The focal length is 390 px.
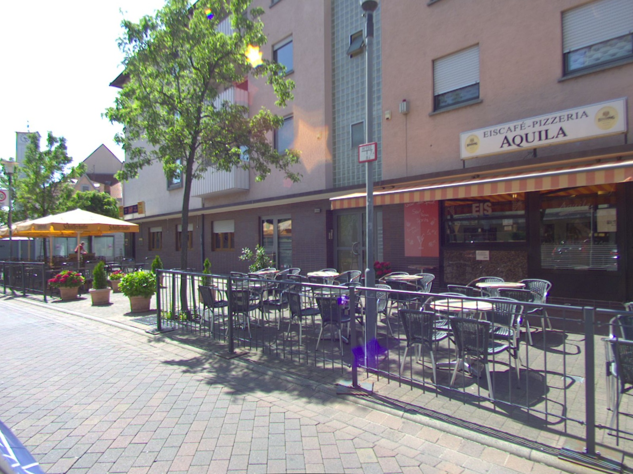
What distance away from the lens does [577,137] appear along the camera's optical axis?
7338 mm

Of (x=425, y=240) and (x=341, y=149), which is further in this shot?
(x=341, y=149)

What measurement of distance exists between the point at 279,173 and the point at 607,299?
411 inches

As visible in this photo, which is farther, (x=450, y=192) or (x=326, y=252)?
(x=326, y=252)

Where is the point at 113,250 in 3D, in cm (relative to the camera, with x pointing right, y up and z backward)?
(-1854, -116, -3584)

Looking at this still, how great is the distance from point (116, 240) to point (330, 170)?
2977cm

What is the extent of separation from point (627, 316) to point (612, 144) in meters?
2.89

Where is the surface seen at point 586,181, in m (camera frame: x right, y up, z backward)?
(4.11, 0.81, -6.05)

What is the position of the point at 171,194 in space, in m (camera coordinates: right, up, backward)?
(-7.77, 2.19, -21.05)

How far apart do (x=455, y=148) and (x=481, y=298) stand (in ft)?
11.6

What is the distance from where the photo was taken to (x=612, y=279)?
294 inches

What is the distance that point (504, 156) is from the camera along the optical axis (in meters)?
8.84

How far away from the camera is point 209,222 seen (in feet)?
59.7

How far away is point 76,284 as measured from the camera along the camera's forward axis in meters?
10.8

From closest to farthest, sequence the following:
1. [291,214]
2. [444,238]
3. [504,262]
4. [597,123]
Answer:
[597,123], [504,262], [444,238], [291,214]

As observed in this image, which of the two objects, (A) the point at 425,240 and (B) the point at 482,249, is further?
(A) the point at 425,240

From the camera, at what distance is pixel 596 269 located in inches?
300

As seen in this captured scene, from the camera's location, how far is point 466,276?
9.48 m

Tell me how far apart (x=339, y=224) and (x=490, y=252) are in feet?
17.3

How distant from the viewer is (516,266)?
867 centimetres

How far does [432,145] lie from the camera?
10.1 m

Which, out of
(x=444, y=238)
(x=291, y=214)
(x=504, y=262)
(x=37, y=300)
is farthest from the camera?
(x=291, y=214)

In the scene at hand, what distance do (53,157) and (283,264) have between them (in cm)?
1488
